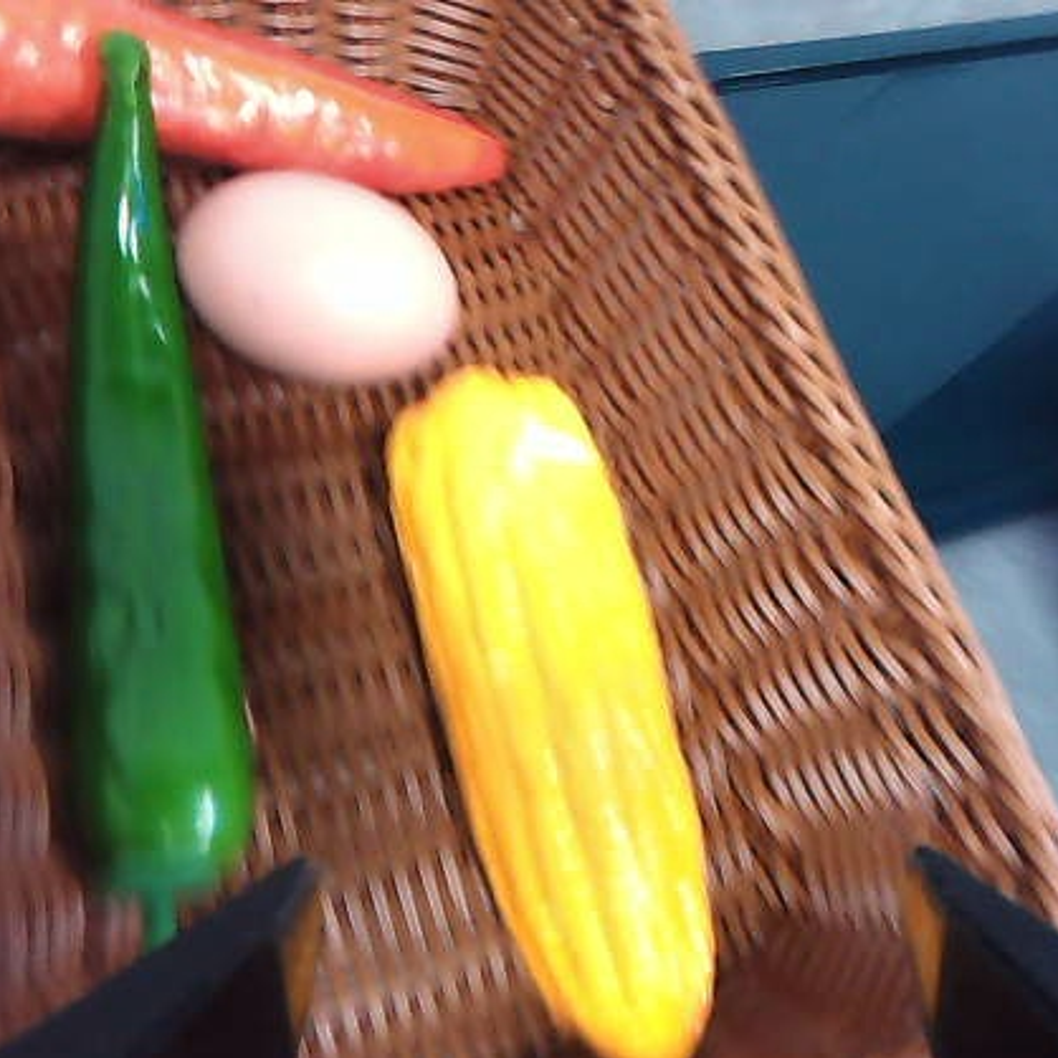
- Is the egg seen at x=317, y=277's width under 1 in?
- no
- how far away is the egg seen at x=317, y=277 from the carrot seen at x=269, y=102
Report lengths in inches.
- 1.8 in
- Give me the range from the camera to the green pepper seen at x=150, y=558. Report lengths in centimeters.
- 22.3 cm
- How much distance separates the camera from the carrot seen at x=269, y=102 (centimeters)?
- 25.4 cm
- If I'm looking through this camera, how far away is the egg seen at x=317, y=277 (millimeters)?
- 242 mm
